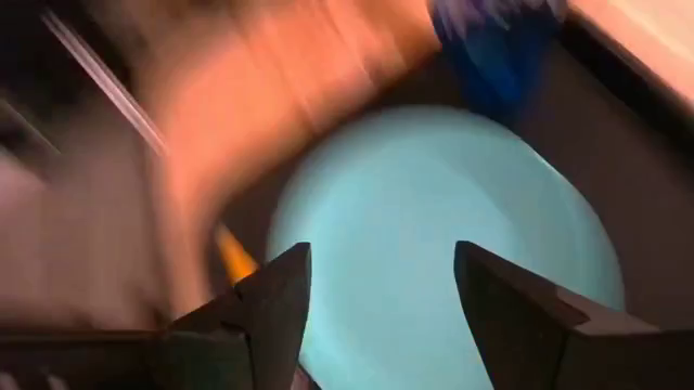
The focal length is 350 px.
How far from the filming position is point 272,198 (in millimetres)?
376

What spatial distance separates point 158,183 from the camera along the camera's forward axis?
1.465 feet

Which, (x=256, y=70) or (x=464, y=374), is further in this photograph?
(x=256, y=70)

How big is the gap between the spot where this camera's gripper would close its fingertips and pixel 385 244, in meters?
0.207

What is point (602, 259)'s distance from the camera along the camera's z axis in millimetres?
259

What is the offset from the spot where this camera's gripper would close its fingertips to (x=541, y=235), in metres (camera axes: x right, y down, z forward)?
(0.131, 0.011, 0.153)

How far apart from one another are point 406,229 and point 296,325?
23.4 centimetres

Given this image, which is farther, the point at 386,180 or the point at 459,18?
the point at 386,180

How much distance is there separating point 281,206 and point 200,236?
106 mm

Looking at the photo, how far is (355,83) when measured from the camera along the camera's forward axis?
0.380 meters

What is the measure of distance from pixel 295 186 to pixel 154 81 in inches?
12.34

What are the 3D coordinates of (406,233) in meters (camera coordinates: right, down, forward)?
(0.047, 0.033, 0.311)

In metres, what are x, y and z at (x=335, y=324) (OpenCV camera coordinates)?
(-0.015, 0.112, 0.307)

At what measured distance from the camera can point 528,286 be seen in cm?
7.4

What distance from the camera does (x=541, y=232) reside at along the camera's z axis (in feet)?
0.861

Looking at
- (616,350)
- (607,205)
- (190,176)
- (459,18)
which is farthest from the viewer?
(190,176)

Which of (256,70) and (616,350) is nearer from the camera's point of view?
(616,350)

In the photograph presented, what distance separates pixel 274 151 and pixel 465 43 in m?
0.228

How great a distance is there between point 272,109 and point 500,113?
250 millimetres

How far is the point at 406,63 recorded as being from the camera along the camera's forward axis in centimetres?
36.6

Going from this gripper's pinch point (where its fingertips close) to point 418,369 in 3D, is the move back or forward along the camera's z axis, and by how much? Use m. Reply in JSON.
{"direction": "forward", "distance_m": 0.164}

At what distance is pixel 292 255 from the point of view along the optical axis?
9.1cm

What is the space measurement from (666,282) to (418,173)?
0.637 ft

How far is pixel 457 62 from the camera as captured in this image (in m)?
0.283

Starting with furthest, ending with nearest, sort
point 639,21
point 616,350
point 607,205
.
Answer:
1. point 639,21
2. point 607,205
3. point 616,350

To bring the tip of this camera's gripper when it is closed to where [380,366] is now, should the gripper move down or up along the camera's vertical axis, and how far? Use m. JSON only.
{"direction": "down", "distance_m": 0.120}

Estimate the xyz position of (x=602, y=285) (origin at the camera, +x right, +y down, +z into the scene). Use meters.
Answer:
(0.183, 0.065, 0.254)
